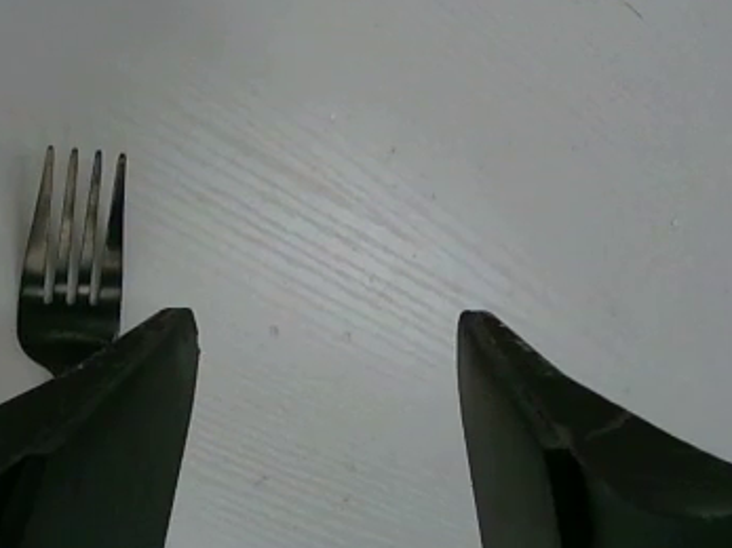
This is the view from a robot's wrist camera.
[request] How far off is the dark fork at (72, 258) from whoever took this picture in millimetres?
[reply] Approximately 221 mm
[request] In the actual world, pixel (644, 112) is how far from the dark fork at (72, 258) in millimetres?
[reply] Approximately 203 mm
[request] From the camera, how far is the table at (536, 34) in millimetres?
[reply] Approximately 279 mm
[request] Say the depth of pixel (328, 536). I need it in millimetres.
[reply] Approximately 258 mm
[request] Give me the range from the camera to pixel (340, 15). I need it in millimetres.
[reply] Approximately 252 mm
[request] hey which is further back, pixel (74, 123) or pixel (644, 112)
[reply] Pixel (644, 112)
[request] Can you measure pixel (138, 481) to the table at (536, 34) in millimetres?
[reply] Approximately 217 mm
